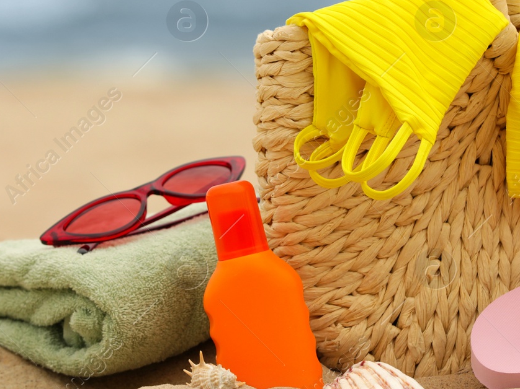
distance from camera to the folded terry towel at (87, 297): 74 cm
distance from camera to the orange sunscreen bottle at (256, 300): 66 cm
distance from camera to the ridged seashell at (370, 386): 61 cm
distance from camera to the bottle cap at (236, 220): 67 cm
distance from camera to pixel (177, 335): 76 cm
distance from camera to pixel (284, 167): 69 cm
